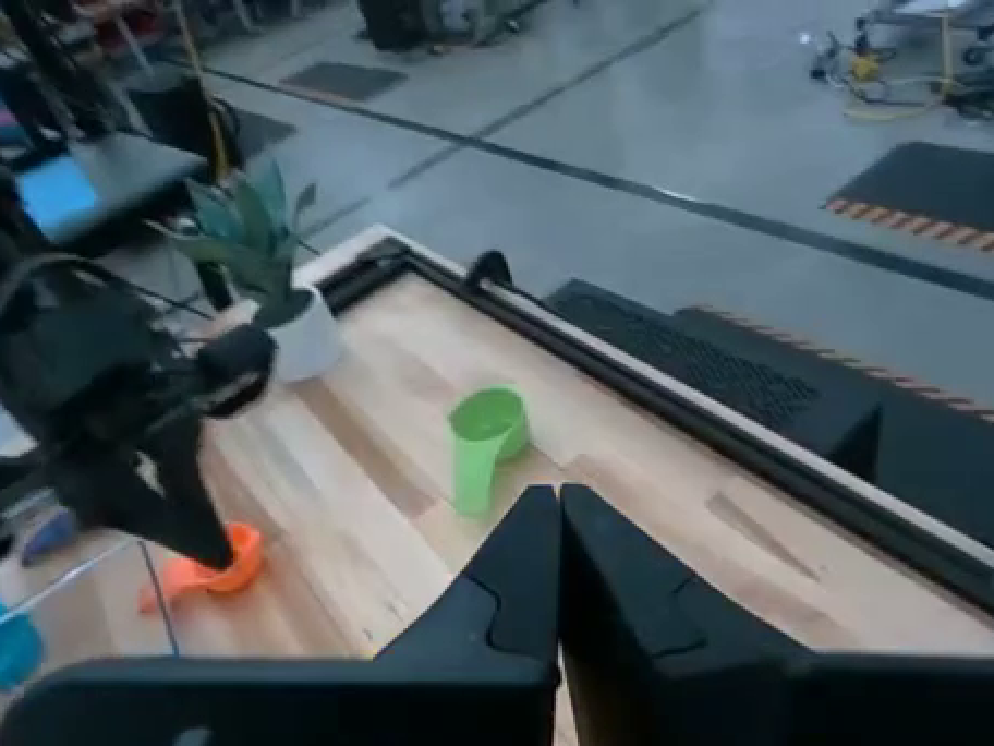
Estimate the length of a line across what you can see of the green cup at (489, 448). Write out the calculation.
True size ≈ 10.6 cm
Opposite edges: (486, 389), (492, 500)
Size in pixels = √((492 - 486)² + (500 - 389)²) = 111 px
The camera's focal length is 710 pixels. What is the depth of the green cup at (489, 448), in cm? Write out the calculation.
Depth = focal length · true size / size in pixels = 710 · 10.6 / 111 = 67.8 cm
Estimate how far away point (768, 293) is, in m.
2.31
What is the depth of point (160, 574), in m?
0.67
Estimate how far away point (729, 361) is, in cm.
109.3
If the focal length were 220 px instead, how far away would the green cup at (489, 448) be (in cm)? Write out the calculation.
Depth = focal length · true size / size in pixels = 220 · 10.6 / 111 = 21.0 cm
